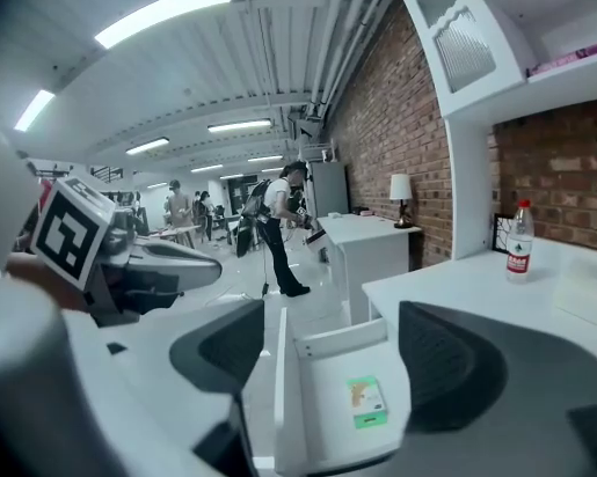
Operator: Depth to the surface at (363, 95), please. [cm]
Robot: 141.4 cm
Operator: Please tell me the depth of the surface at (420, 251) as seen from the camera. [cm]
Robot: 108.0 cm
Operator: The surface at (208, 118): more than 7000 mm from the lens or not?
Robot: nope
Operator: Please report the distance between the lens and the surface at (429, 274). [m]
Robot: 0.451 m
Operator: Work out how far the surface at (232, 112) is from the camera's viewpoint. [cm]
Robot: 268.6 cm
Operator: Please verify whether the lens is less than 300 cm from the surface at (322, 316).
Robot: yep
